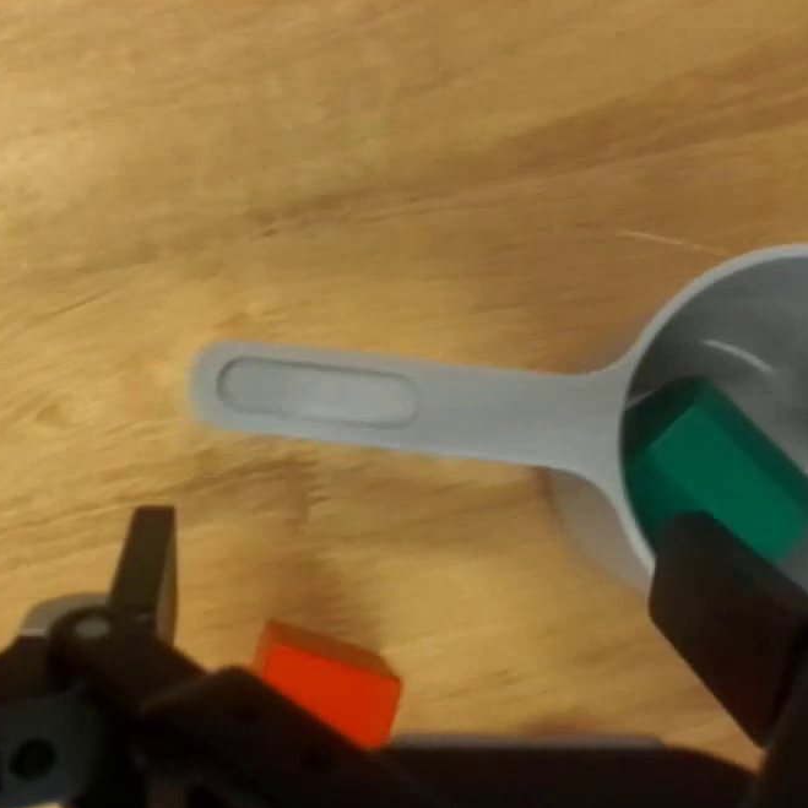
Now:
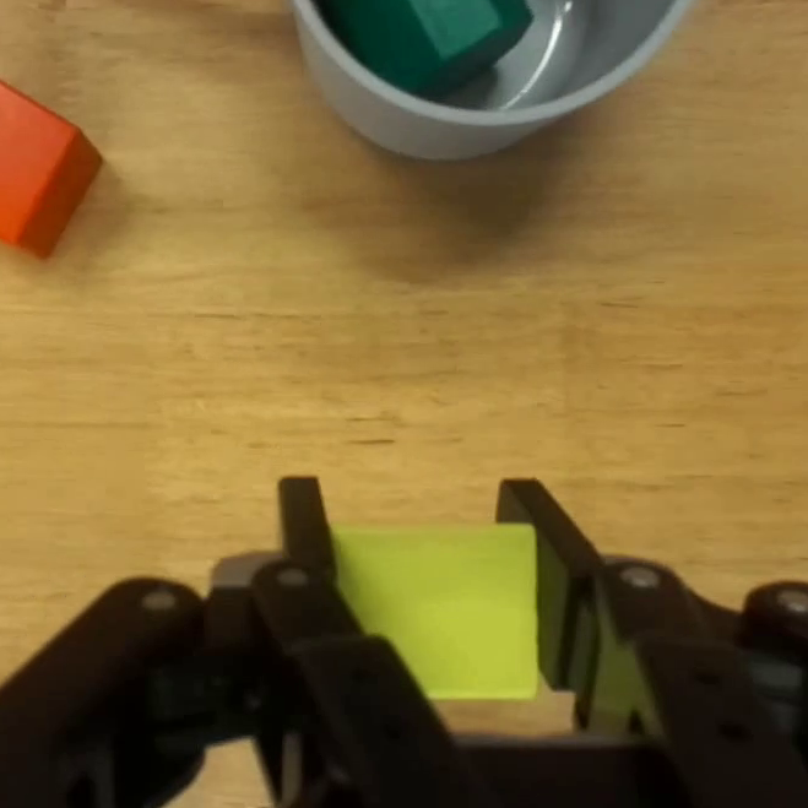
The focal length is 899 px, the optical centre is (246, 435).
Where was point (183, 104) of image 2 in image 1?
[448, 587]
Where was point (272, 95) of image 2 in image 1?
[533, 558]
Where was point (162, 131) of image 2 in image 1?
[433, 617]
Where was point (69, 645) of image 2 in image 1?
on the gripper
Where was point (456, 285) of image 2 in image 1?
hidden
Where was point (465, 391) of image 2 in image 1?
hidden
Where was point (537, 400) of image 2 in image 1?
out of view
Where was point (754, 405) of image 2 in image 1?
out of view
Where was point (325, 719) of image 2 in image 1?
on the gripper
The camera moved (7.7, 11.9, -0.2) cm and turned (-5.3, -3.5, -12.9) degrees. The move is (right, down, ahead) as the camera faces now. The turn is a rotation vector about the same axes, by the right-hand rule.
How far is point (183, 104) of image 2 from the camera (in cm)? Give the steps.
Same point in image 1: (448, 587)
Lens distortion: small
With the camera's turn undone = (448, 587) rotated by (5.3, 3.5, 12.9) degrees = (473, 552)
Disparity in y = 552 - 104 = 448 px
Pixels from centre = 552 - 435 = 117 px
Depth = (focal length * move down - pixels from centre * move ahead) / disparity = (899 * 11.9 - 117 * (-0.2)) / 448 = (10698.1 - (-23.4)) / 448 = 10721.5 / 448 = 23.9 cm
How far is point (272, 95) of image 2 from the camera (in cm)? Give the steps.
Same point in image 1: (533, 558)
Lens distortion: small
With the camera's turn undone = (533, 558) rotated by (5.3, 3.5, 12.9) degrees = (565, 544)
Disparity in y = 544 - 95 = 449 px
Pixels from centre = 544 - 435 = 109 px
Depth = (focal length * move down - pixels from centre * move ahead) / disparity = (899 * 11.9 - 109 * (-0.2)) / 449 = (10698.1 - (-21.8)) / 449 = 10719.9 / 449 = 23.9 cm
